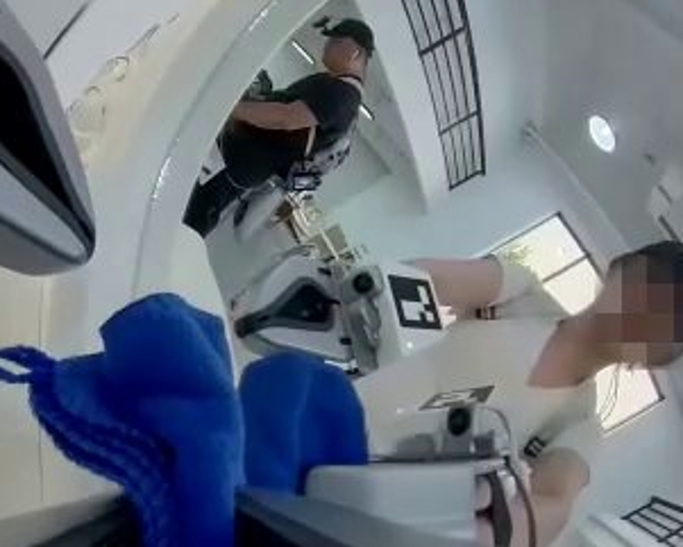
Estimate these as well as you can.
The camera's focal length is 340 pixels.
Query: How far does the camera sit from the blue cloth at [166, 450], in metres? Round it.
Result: 0.07 metres
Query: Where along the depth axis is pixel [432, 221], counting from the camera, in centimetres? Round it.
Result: 660 centimetres
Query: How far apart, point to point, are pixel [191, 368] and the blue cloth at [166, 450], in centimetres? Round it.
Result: 2 centimetres
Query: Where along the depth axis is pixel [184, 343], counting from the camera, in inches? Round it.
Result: 3 inches
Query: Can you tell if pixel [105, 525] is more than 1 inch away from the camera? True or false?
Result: True
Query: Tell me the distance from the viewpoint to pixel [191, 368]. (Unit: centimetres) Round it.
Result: 8 centimetres
